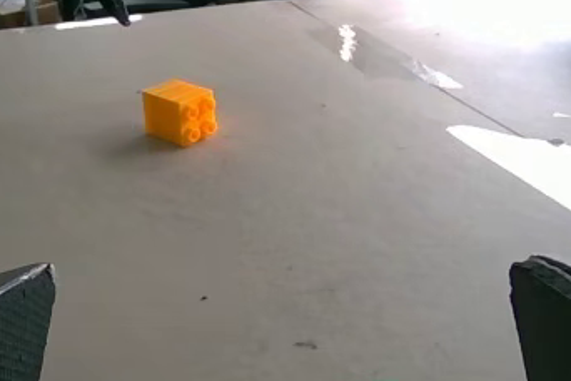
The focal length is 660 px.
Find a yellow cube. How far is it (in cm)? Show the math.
Location: (177, 107)
Endpoints: (144, 116), (214, 111)
Size in the image = √((214 − 144)² + (116 − 111)²) = 70 px
Real size ≈ 4.9 cm
Distance from the camera = focal length × real size / size in the image = 660 × 4.9 / 70 = 46.2 cm
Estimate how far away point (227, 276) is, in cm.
30.9
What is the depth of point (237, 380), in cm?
25.2
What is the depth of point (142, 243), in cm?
33.8
